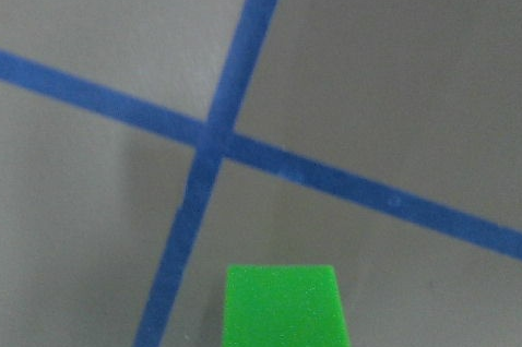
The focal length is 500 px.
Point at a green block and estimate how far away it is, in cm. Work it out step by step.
Pixel: (285, 346)
Edges: (224, 330), (345, 330)
Apparent span = 345 - 224 = 121 px
Actual span ≈ 3.1 cm
Depth = focal length × actual span / apparent span = 500 × 3.1 / 121 = 12.8 cm
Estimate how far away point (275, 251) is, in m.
0.186
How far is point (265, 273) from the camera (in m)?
0.150
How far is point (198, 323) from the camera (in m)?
0.196
